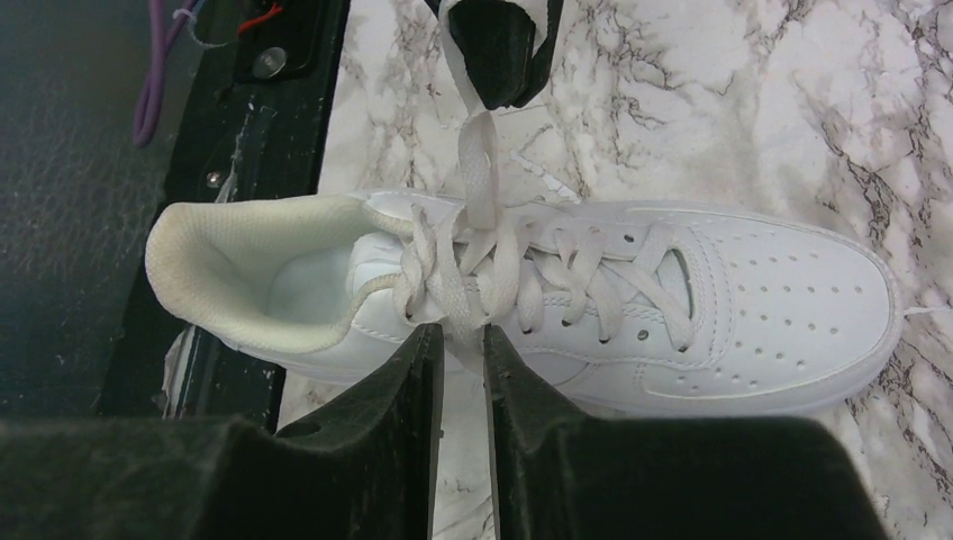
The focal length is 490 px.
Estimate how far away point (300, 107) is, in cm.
35.5
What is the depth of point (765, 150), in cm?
25.1
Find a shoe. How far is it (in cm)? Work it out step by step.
Pixel: (683, 309)
Edge pixels: (151, 285), (901, 320)
Size in pixels = sqrt((901 - 151)^2 + (320 - 285)^2) = 751 px
Physical size: about 26.5 cm
Distance = focal length * physical size / size in pixels = 490 * 26.5 / 751 = 17.3 cm
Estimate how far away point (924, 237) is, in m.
0.216
